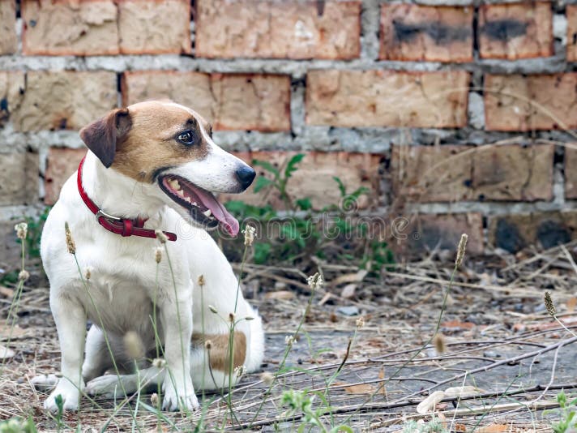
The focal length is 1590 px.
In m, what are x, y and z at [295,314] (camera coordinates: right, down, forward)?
(0.02, 0.34, 5.57)

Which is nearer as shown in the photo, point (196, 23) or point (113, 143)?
point (113, 143)

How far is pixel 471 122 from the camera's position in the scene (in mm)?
6254

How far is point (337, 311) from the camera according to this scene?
562 centimetres

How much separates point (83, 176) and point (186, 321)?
1.48 ft

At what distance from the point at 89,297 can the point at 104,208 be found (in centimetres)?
30

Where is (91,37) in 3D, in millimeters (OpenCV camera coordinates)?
(-739, -670, 5958)

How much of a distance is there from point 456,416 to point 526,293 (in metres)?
2.40

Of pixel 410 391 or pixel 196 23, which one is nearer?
pixel 410 391

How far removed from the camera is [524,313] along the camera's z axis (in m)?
5.41

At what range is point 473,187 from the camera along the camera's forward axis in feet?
20.7

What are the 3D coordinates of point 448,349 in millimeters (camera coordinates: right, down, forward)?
(466, 386, 4626)

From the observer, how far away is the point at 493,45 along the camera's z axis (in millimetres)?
6179

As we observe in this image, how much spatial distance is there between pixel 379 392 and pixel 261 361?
0.83 meters

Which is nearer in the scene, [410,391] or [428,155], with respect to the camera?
[410,391]

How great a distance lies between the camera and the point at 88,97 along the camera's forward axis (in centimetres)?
602

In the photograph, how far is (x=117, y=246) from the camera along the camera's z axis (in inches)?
153

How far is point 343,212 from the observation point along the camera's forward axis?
6163 mm

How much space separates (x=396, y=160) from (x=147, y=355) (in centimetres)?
194

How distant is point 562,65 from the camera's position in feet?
20.3

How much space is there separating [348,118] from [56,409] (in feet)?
8.90
